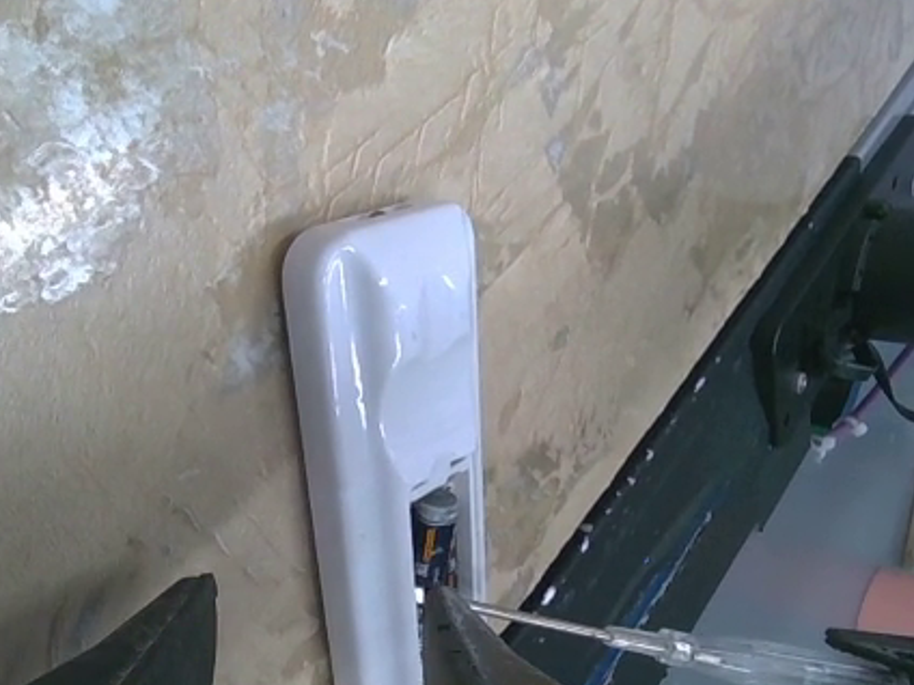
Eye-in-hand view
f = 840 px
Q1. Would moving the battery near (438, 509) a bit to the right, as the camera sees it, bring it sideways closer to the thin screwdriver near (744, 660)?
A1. yes

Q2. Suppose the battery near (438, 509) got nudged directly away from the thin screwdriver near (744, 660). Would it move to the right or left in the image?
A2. left

